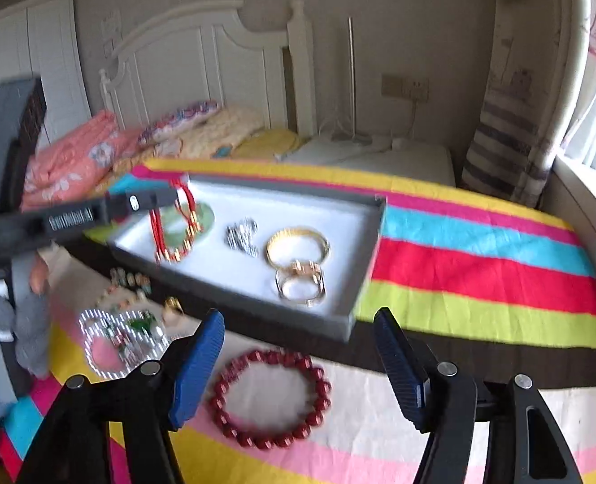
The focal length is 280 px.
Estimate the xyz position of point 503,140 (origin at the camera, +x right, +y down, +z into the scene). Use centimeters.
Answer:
(51.6, -25.8, 51.9)

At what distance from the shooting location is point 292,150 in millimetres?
943

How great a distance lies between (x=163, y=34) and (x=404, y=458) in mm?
1642

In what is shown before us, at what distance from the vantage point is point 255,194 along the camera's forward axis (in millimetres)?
356

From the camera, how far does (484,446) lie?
0.374 ft

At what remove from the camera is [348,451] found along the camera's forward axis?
133 mm

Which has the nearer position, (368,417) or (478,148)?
(368,417)

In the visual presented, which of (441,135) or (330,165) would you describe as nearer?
(330,165)

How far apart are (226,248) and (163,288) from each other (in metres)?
0.082

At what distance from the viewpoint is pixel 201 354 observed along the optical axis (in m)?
0.085

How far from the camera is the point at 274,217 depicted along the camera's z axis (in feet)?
1.078

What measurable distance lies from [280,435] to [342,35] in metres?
1.113

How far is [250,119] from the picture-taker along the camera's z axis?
1.060 meters

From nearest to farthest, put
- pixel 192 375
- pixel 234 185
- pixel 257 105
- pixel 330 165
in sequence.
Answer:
pixel 192 375, pixel 234 185, pixel 330 165, pixel 257 105

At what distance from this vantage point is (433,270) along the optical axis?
24.6cm

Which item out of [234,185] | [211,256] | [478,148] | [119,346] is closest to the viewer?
[119,346]

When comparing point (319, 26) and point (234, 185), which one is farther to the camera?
point (319, 26)

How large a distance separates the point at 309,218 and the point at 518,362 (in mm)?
266

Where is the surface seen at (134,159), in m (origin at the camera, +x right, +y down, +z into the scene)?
(-0.673, -0.341, 0.959)

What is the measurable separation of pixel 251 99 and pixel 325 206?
97.6cm

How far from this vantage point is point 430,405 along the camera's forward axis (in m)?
0.062

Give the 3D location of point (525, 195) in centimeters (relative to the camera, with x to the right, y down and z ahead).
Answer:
(44.4, -9.3, 39.8)

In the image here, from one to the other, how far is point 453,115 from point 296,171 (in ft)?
2.530
